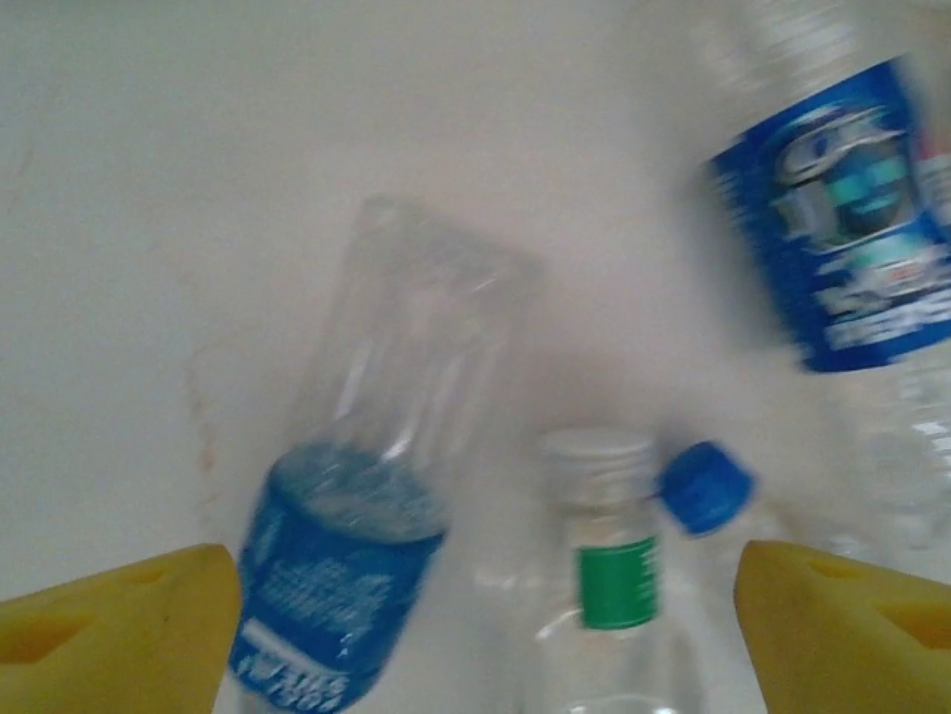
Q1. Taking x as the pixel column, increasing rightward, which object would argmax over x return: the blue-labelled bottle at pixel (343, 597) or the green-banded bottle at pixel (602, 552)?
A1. the green-banded bottle

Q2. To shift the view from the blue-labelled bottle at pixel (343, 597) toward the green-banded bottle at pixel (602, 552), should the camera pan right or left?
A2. right

